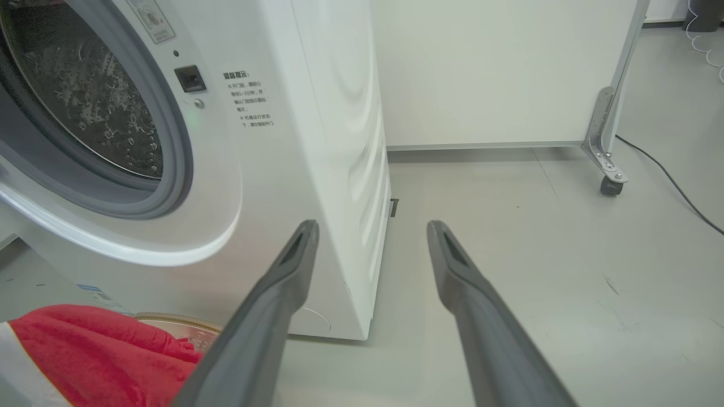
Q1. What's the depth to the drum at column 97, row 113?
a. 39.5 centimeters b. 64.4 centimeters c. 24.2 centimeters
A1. a

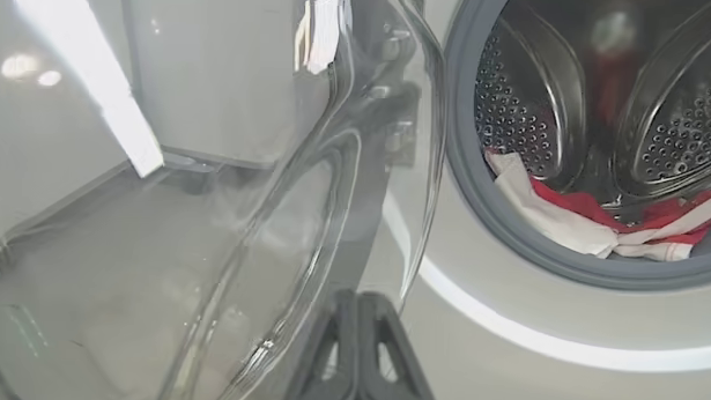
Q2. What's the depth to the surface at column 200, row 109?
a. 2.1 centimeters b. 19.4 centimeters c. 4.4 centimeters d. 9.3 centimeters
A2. b

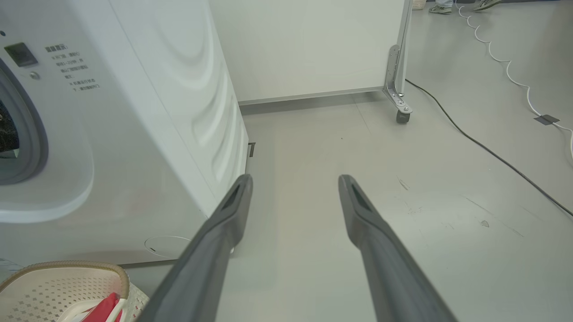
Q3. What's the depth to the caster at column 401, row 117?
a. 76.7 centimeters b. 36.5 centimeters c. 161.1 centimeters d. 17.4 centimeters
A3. a

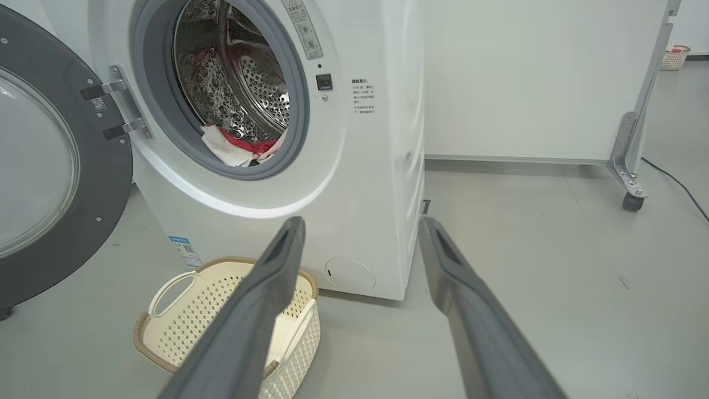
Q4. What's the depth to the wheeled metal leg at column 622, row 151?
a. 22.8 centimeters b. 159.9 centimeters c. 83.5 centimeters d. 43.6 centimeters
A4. c

